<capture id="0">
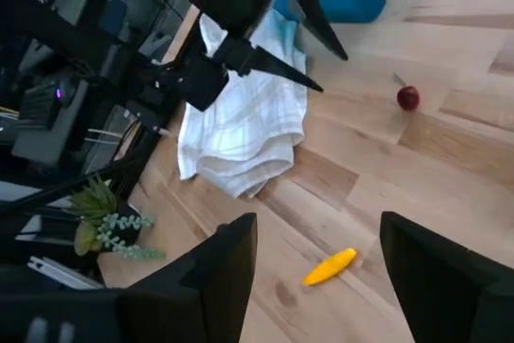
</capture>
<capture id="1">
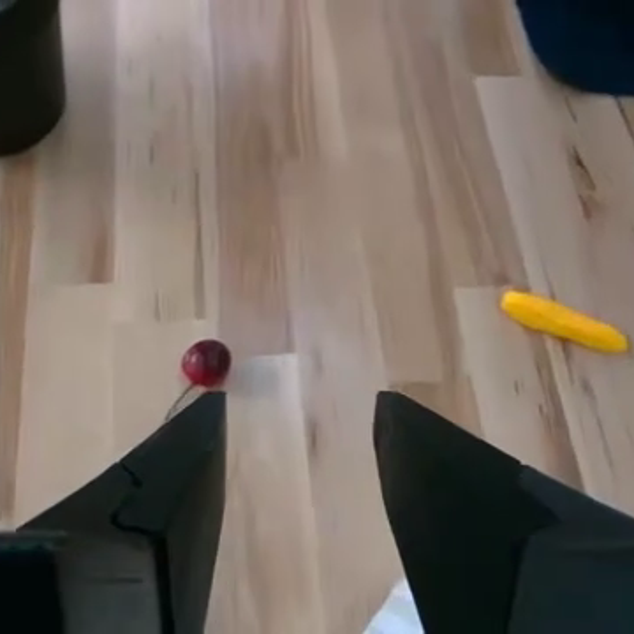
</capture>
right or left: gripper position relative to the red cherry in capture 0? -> left
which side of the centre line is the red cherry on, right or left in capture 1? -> left
